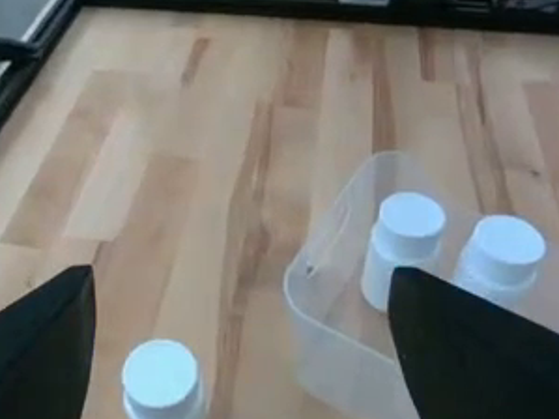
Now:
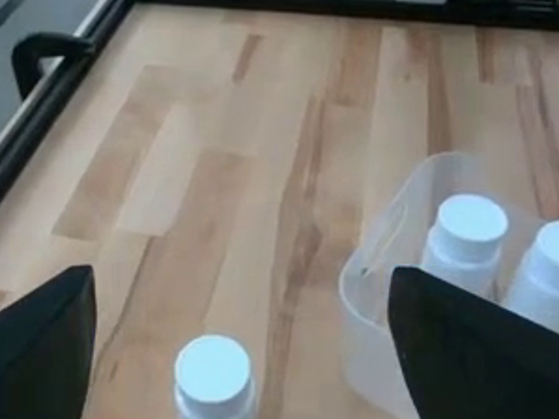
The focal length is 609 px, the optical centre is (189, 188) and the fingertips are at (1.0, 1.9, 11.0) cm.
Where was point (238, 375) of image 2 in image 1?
[185, 378]
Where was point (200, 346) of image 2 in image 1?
[148, 351]
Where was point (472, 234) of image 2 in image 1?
[412, 231]
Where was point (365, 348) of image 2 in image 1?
[314, 347]
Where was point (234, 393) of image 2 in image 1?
[182, 397]
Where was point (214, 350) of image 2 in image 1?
[161, 354]
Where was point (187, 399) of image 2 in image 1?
[135, 404]
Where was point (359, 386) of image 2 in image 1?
[309, 384]
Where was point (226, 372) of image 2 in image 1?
[173, 376]
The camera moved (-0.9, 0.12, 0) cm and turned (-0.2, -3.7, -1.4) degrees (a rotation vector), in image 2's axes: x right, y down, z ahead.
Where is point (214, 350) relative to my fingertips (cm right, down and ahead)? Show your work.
In image 1: (161, 354)
Lens distortion: small
Corrected for the turn = (161, 354) rotated by (0.2, 3.7, 1.4) degrees = (196, 351)
Parallax in x = 196 - 214 = -18 px
Pixels from centre = 196 - 189 = 7 px
Depth = (focal length * move right - pixels from centre * move ahead) / parallax = (609 * (-0.9) - 7 * 0) / (-18) = (-548.1 - 0) / (-18) = -548.1 / (-18) = 30.5 cm
Right of the camera = (x - centre x) * depth / focal length = (214 - 189) * 30.5 / 609 = 1.3 cm
Down from the camera = (y - centre y) * depth / focal length = (350 - 188) * 30.5 / 609 = 8.1 cm
Offset = (right, down, depth) - fingertips = (1.3, 8.1, 30.5) - (1.0, 1.9, 11.0) = (0.3, 6.2, 19.5) cm
Between the fingers? no
